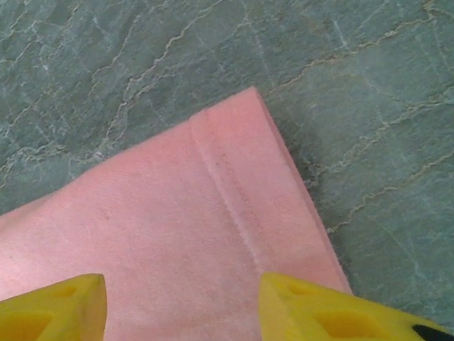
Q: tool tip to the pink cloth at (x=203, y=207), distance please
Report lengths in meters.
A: 0.026
